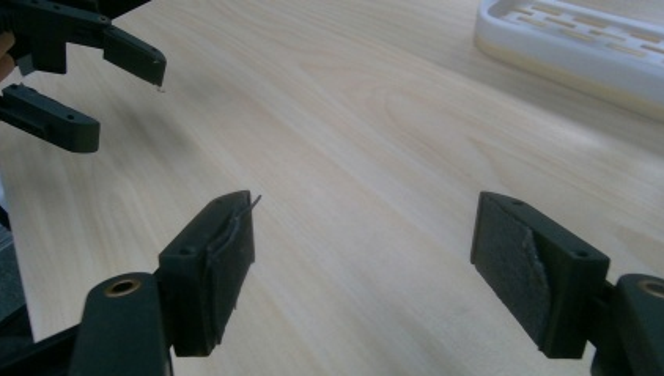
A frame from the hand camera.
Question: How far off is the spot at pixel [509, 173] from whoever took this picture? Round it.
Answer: Along the camera's viewing axis, the spot at pixel [509, 173] is 19 cm out.

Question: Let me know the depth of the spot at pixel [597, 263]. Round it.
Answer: Seen from the camera, the spot at pixel [597, 263] lies at a depth of 7 cm.

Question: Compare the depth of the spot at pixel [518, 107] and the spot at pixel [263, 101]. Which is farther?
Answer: Of the spot at pixel [518, 107] and the spot at pixel [263, 101], the one farther from the camera is the spot at pixel [263, 101].

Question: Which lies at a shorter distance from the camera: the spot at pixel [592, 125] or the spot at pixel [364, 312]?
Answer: Depth-wise, of the spot at pixel [592, 125] and the spot at pixel [364, 312], the nearer is the spot at pixel [364, 312].

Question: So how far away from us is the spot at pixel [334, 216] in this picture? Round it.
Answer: The camera sees the spot at pixel [334, 216] at a depth of 20 cm.

